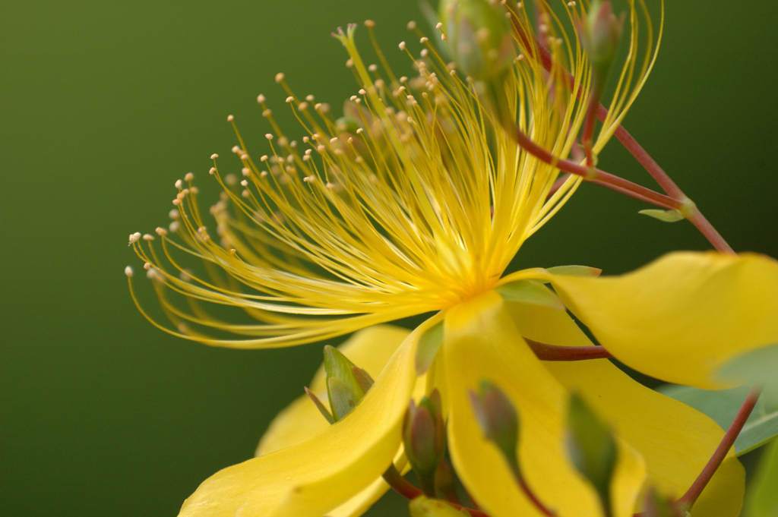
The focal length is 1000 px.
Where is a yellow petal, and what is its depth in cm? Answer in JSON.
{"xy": [640, 416], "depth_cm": 7.1}
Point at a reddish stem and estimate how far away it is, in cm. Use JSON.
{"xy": [625, 141], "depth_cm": 7.1}
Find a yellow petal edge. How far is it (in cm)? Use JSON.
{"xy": [319, 456], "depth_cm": 7.2}
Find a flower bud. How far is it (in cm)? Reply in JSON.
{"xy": [425, 439], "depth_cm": 6.3}
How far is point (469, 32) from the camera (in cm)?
5.8
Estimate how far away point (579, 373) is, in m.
0.073
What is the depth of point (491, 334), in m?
0.068
